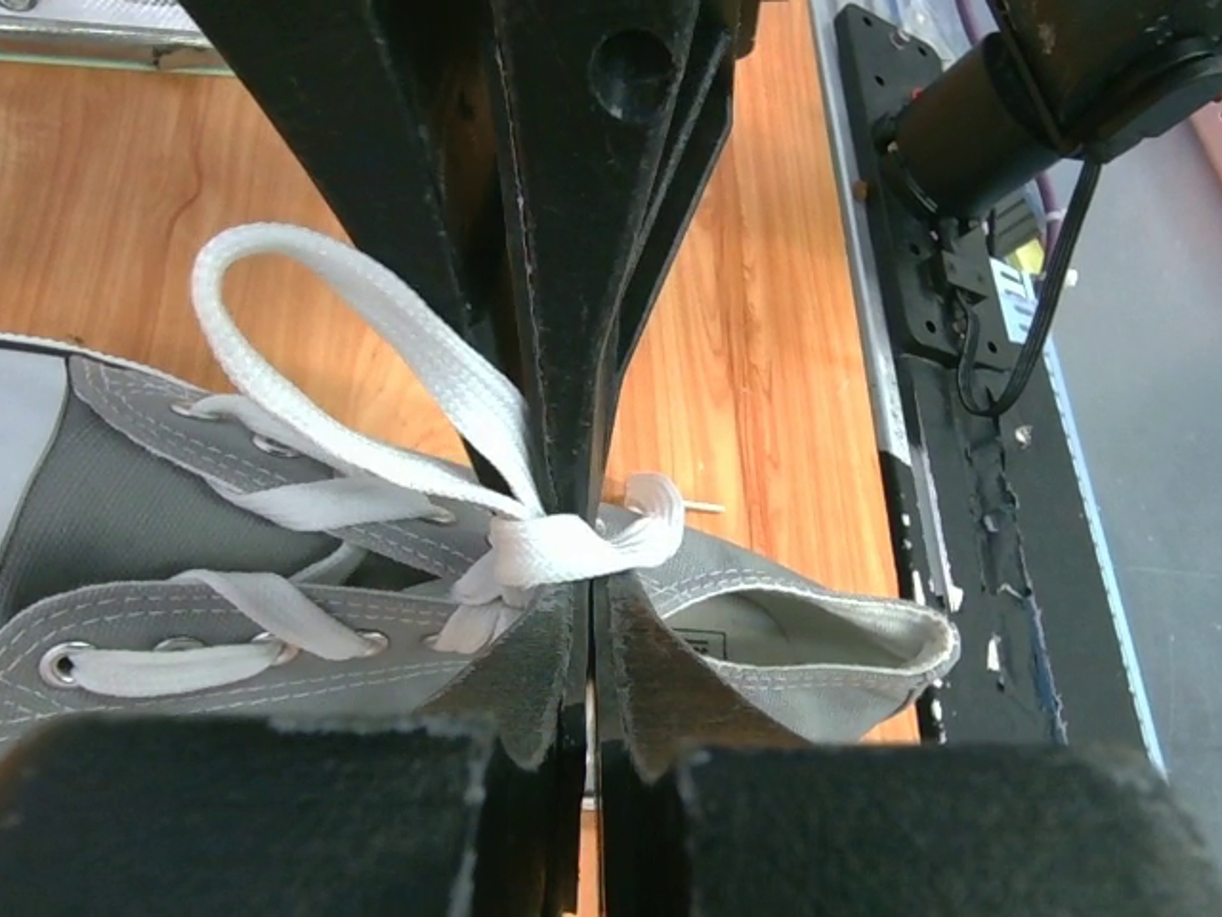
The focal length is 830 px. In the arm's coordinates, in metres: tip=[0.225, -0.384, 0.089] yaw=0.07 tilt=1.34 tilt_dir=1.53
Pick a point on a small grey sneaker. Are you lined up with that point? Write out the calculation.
Small grey sneaker: pixel (88, 539)
Spot straight below the gripper: (460, 645)
Offset right in the image ≈ -0.082 m
Offset up in the image ≈ 0.001 m
Image right, in the arm's axes = (cos(yaw), sin(yaw)) = (cos(0.07), sin(0.07)) = (0.998, 0.070)
Image up, in the arm's axes = (-sin(yaw), cos(yaw)) = (-0.070, 0.998)
Move = offset right · image right + offset up · image up = -0.082 · (0.998, 0.070) + 0.001 · (-0.070, 0.998) = (-0.082, -0.005) m
Target = tip + move = (0.225, -0.384) + (-0.082, -0.005) = (0.143, -0.389) m
Distance to move = √((-0.082)² + (-0.005)²) = 0.082 m
Lined up (within 0.02 m)? 0.082 ≥ 0.02, so no
